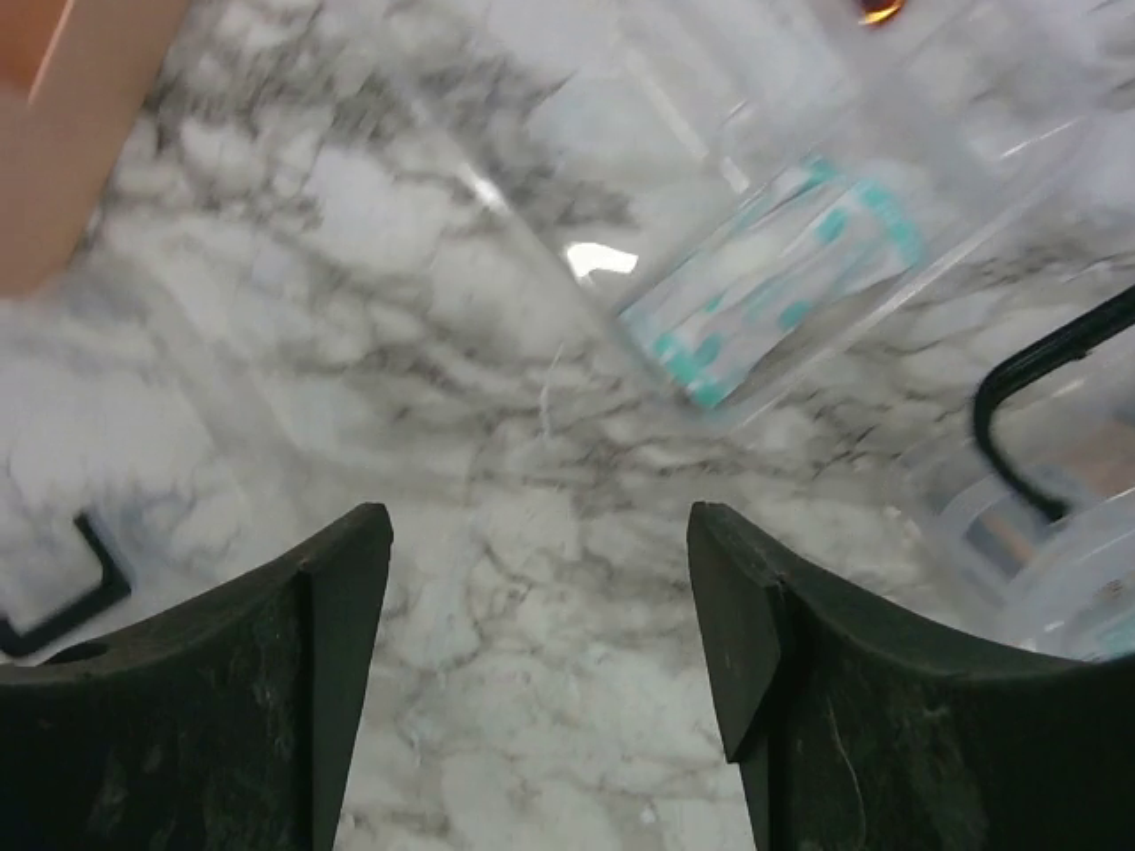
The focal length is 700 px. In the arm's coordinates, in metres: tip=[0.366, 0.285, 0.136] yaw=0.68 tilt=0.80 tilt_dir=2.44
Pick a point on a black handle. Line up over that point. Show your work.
Black handle: pixel (112, 589)
Spot straight below the gripper: (608, 447)
Gap right in the image: about -0.202 m
Gap up in the image: about -0.059 m
Image right, in the arm's axes = (cos(yaw), sin(yaw)) = (cos(0.68), sin(0.68)) = (0.778, 0.629)
Image up, in the arm's axes = (-sin(yaw), cos(yaw)) = (-0.629, 0.778)
Move = gap right * image right + gap up * image up = -0.202 * (0.778, 0.629) + (-0.059) * (-0.629, 0.778) = (-0.120, -0.173) m
New position = tip + move = (0.366, 0.285) + (-0.120, -0.173) = (0.246, 0.112) m
Length of the move = sqrt((-0.120)^2 + (-0.173)^2) = 0.211 m
Lined up to begin with (within 0.02 m)? 0.211 >= 0.02, so no
